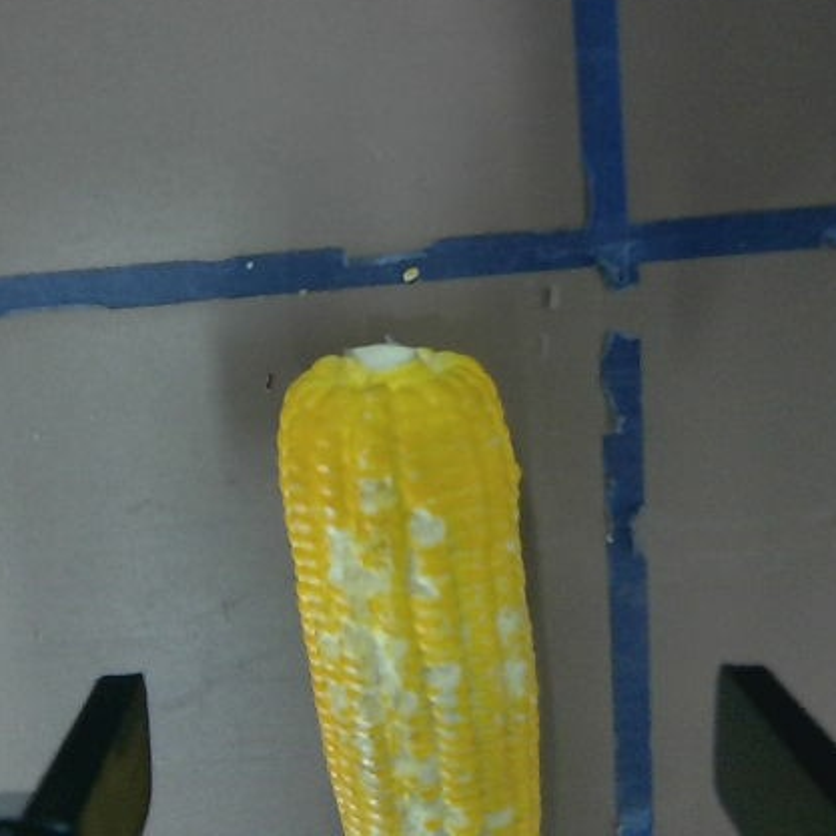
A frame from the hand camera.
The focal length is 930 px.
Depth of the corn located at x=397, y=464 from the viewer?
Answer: 17.0 centimetres
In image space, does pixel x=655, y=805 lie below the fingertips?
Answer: yes
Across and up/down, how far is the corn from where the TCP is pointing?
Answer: 0.4 centimetres to the left, 3.7 centimetres up
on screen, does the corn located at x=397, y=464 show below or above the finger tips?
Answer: above
